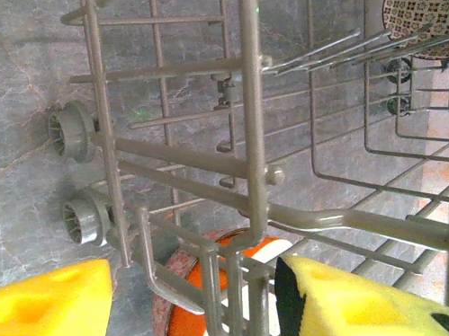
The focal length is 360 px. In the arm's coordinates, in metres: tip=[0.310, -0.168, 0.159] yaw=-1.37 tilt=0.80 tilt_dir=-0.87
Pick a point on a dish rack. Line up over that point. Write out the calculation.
Dish rack: pixel (251, 107)
Spot straight below the gripper: (23, 186)
Error right in the image ≈ 0.006 m
Error up in the image ≈ 0.044 m
Image right, in the arm's axes = (cos(yaw), sin(yaw)) = (cos(-1.37), sin(-1.37)) = (0.199, -0.980)
Image up, in the arm's axes = (-sin(yaw), cos(yaw)) = (0.980, 0.199)
Move = error right × image right + error up × image up = 0.006 × (0.199, -0.980) + 0.044 × (0.980, 0.199) = (0.044, 0.003) m
Goal = tip + move = (0.310, -0.168) + (0.044, 0.003) = (0.354, -0.165) m
Distance to move = √(0.044² + 0.003²) = 0.044 m
Already lined up (within 0.02 m)? 0.044 ≥ 0.02, so no
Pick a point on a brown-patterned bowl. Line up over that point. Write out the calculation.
Brown-patterned bowl: pixel (417, 4)
Spot straight below the gripper: (23, 186)
Error right in the image ≈ 0.323 m
Error up in the image ≈ 0.136 m
Image right, in the arm's axes = (cos(yaw), sin(yaw)) = (cos(-1.37), sin(-1.37)) = (0.199, -0.980)
Image up, in the arm's axes = (-sin(yaw), cos(yaw)) = (0.980, 0.199)
Move = error right × image right + error up × image up = 0.323 × (0.199, -0.980) + 0.136 × (0.980, 0.199) = (0.198, -0.289) m
Goal = tip + move = (0.310, -0.168) + (0.198, -0.289) = (0.508, -0.457) m
Distance to move = √(0.198² + (-0.289)²) = 0.350 m
Already lined up (within 0.02 m)? 0.350 ≥ 0.02, so no
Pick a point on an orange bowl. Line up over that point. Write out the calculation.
Orange bowl: pixel (187, 332)
Spot straight below the gripper: (23, 186)
Error right in the image ≈ 0.061 m
Error up in the image ≈ -0.082 m
Image right, in the arm's axes = (cos(yaw), sin(yaw)) = (cos(-1.37), sin(-1.37)) = (0.199, -0.980)
Image up, in the arm's axes = (-sin(yaw), cos(yaw)) = (0.980, 0.199)
Move = error right × image right + error up × image up = 0.061 × (0.199, -0.980) + (-0.082) × (0.980, 0.199) = (-0.068, -0.076) m
Goal = tip + move = (0.310, -0.168) + (-0.068, -0.076) = (0.242, -0.244) m
Distance to move = √((-0.068)² + (-0.076)²) = 0.102 m
Already lined up (within 0.02 m)? 0.102 ≥ 0.02, so no
